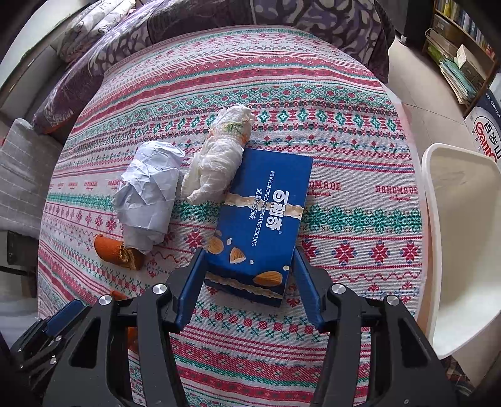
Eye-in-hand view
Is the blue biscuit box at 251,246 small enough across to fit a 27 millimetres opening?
No
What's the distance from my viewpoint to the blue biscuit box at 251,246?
11.5 centimetres, roughly.
